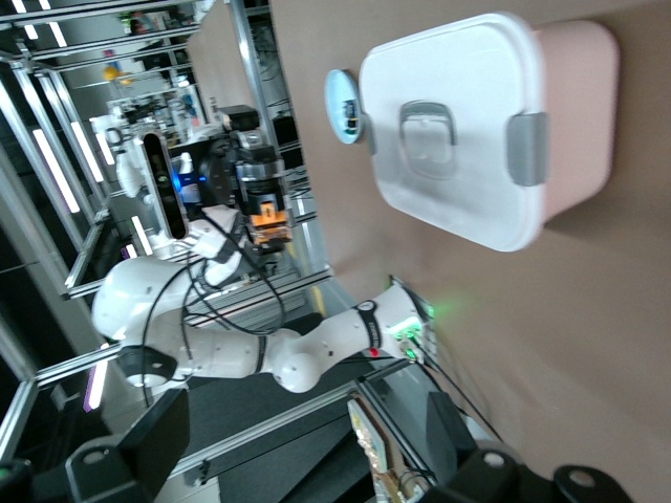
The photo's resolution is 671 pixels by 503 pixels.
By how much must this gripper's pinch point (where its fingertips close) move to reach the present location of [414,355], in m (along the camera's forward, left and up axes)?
(0.913, -0.214, -0.212)

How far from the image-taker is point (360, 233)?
1.248 m

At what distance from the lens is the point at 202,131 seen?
0.474 meters

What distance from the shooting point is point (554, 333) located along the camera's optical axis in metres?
0.620

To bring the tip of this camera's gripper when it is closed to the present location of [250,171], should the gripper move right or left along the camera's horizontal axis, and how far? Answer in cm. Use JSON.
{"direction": "left", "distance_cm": 5.9}

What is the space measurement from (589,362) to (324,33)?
93.0 cm

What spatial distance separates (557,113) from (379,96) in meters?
0.267

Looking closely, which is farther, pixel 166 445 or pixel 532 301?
pixel 532 301

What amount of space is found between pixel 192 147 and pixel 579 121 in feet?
1.307

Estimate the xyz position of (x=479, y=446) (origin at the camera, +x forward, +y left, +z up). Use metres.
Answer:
(0.114, -0.040, -0.055)

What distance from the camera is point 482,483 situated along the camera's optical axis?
0.315 ft

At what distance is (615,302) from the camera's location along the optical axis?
50.2cm

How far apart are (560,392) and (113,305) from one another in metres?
0.768

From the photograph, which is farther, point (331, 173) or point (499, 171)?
point (331, 173)

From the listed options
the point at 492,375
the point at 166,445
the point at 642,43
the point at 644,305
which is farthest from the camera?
the point at 492,375

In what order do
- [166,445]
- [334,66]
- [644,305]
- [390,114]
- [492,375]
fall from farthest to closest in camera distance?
1. [334,66]
2. [492,375]
3. [390,114]
4. [644,305]
5. [166,445]

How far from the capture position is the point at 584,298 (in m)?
0.546

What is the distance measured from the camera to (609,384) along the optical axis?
0.551 meters

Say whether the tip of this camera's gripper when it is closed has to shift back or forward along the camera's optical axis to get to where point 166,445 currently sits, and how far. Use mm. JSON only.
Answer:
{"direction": "back", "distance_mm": 34}

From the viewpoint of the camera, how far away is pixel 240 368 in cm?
92.9

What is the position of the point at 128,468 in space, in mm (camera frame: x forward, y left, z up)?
(108, 57, -58)

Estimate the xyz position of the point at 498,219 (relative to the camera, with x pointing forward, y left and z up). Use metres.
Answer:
(0.427, -0.169, 0.036)

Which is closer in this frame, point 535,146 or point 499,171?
point 535,146

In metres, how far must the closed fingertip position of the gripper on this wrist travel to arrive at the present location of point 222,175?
0.321

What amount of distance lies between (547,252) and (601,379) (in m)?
0.192

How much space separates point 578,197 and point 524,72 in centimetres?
17.0

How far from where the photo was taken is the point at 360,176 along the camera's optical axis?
1.107 metres
